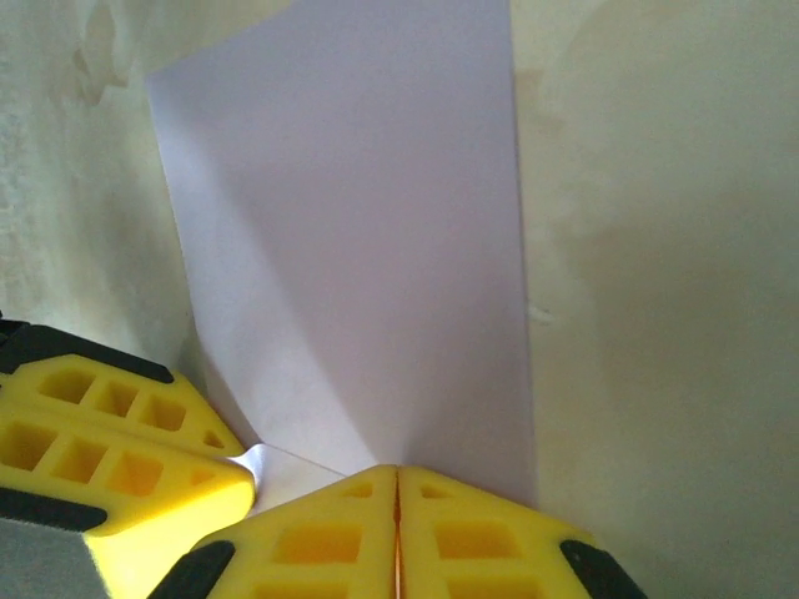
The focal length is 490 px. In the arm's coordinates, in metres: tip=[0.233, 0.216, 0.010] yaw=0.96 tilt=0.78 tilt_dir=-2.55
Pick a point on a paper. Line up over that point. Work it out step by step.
Paper: pixel (337, 142)
Going straight down, the gripper lands at: (409, 486)
Offset right in the picture ≈ -0.016 m
Offset up in the picture ≈ 0.065 m
Picture right, in the arm's axes = (cos(yaw), sin(yaw)) = (cos(0.96), sin(0.96)) = (0.574, 0.819)
Picture up, in the arm's axes = (-sin(yaw), cos(yaw)) = (-0.819, 0.574)
Move = offset right × picture right + offset up × picture up = -0.016 × (0.574, 0.819) + 0.065 × (-0.819, 0.574) = (-0.062, 0.024) m
Goal = tip + move = (0.233, 0.216) + (-0.062, 0.024) = (0.171, 0.240) m
Length of the move = √((-0.062)² + 0.024²) = 0.066 m
Already lined up (within 0.02 m)? 0.066 ≥ 0.02, so no
